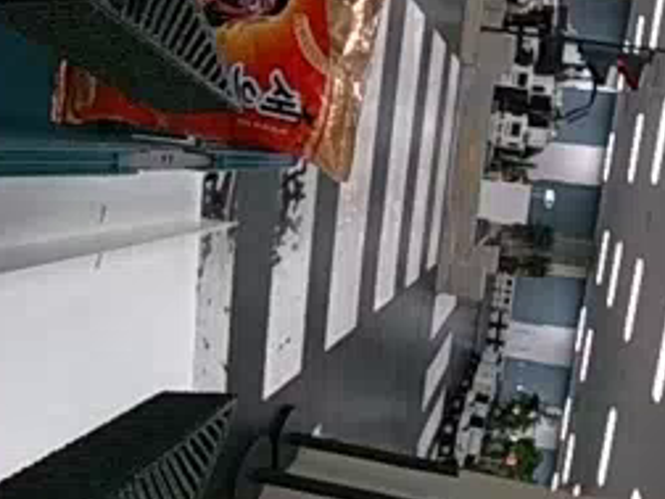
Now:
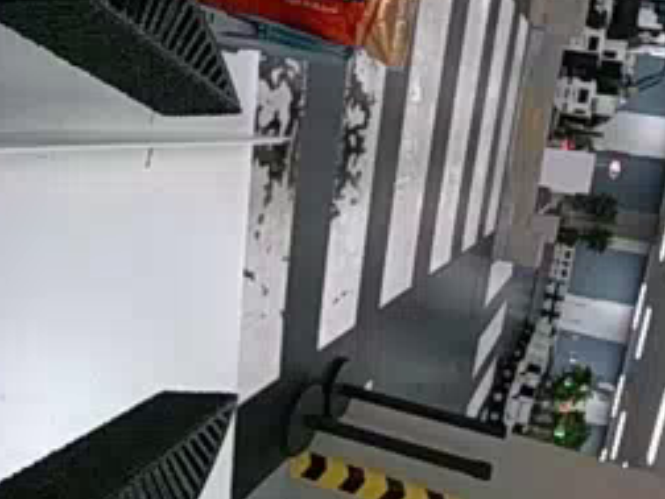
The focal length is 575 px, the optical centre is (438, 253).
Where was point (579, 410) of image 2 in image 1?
[529, 437]
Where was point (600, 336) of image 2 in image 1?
[545, 361]
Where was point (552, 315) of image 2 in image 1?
[498, 343]
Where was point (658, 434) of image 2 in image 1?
[606, 454]
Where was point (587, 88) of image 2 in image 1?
[519, 122]
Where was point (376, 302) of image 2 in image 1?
[320, 346]
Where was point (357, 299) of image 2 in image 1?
[302, 345]
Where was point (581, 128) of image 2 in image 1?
[516, 159]
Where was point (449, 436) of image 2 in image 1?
[400, 479]
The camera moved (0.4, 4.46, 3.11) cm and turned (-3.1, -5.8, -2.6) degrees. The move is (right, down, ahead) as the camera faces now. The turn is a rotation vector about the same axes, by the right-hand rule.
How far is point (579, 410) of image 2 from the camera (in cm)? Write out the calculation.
Same point in image 1: (529, 437)
Lens distortion: small
Corrected for the turn = (529, 437) rotated by (3.1, 5.8, 2.6) degrees = (580, 412)
Shift in y = 412 − 410 = 2 px, too small to triangulate
Estimated depth ≈ 1037.6 cm
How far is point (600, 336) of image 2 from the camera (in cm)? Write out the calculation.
Same point in image 1: (545, 361)
Lens distortion: small
Corrected for the turn = (545, 361) rotated by (3.1, 5.8, 2.6) degrees = (601, 337)
Shift in x = 601 − 600 = 1 px, too small to triangulate
Estimated depth ≈ 1385.2 cm
